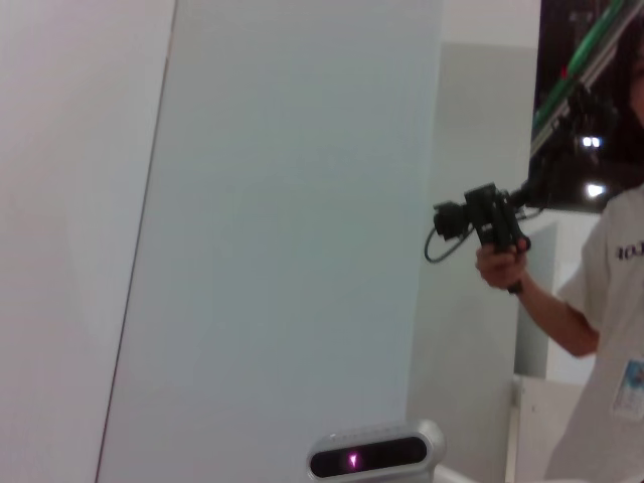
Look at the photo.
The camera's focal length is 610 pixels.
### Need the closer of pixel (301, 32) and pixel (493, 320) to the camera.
pixel (301, 32)

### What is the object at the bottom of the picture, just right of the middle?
It is a rounded silver device with a glossy black front and a small glowing pinkish light, which looks like a depth camera or sensor.

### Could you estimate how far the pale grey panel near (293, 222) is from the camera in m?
0.848 m

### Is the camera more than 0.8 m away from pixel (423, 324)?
yes

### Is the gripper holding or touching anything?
No gripper fingers can be seen in this view, and nothing is visibly being gripped by the robot.

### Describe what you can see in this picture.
Most of the view is filled by plain, pale wall panels, with a dark seam running down the left side. On the right, a person in a white T-shirt, only partly in view, holds up a black handheld device. A silver device with a dark glossy front sits at the bottom, and there are bright lights in a dark area at the upper right.

